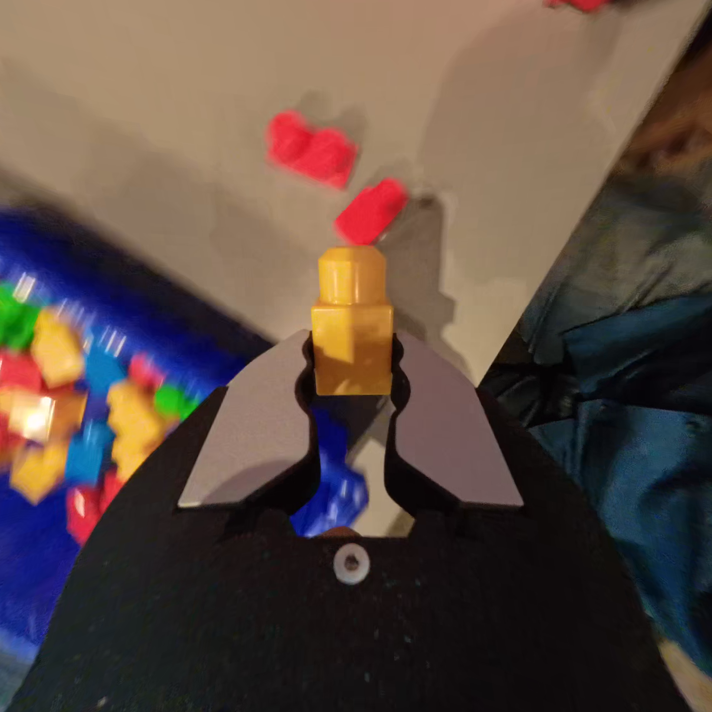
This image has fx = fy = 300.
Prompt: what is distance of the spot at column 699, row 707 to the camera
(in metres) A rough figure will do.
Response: About 1.17 metres from the camera.

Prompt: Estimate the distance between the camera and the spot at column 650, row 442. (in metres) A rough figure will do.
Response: Somewhere near 0.31 metres.

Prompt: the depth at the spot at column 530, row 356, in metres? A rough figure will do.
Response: About 0.53 metres from the camera.

